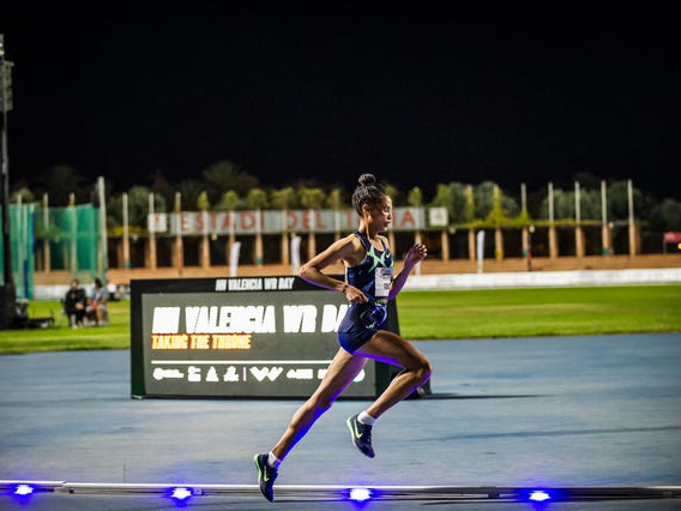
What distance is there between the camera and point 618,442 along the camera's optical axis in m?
10.9

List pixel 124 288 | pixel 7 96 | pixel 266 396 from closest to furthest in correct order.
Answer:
pixel 266 396 < pixel 7 96 < pixel 124 288

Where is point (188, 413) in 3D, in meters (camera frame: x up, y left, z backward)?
(-1.82, 1.75, -14.03)

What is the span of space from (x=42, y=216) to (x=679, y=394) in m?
38.3

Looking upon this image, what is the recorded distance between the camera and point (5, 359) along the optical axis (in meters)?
25.3

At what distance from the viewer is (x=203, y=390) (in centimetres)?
1554

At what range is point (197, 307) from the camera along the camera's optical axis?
1555cm

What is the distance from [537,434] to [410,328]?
2291cm

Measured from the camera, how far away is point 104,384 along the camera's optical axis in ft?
60.8

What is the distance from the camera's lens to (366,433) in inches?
320

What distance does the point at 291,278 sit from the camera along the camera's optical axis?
49.1 ft

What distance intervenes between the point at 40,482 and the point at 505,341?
1971 cm

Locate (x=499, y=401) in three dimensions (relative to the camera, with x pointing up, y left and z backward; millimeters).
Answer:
(-1768, -1927, -14809)

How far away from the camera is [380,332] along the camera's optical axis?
7.78 m

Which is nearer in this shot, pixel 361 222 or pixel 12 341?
pixel 361 222

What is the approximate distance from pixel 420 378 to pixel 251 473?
2.12 m

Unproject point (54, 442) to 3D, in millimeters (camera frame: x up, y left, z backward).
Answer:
(-1791, 2747, -11666)

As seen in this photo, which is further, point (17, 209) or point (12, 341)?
point (17, 209)

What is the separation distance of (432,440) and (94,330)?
27.3 meters

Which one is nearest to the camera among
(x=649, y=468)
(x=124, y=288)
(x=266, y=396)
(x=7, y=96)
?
(x=649, y=468)

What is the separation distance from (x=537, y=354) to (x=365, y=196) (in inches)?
620

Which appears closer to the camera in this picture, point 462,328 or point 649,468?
point 649,468

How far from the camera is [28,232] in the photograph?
143ft
